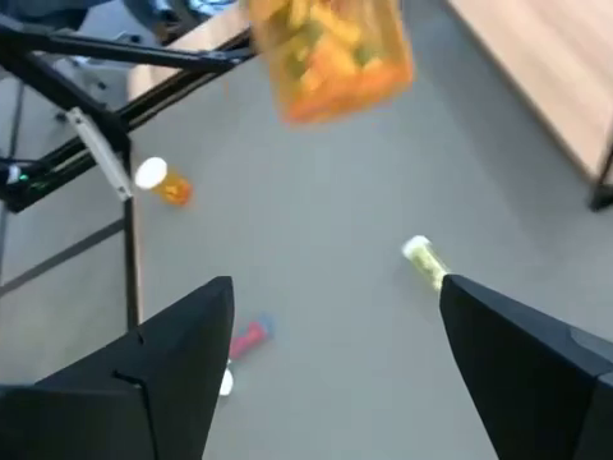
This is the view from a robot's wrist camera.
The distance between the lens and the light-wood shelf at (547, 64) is 0.394m.
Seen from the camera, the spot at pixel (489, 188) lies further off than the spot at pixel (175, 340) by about 0.345m.
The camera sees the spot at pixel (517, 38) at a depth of 0.418m.
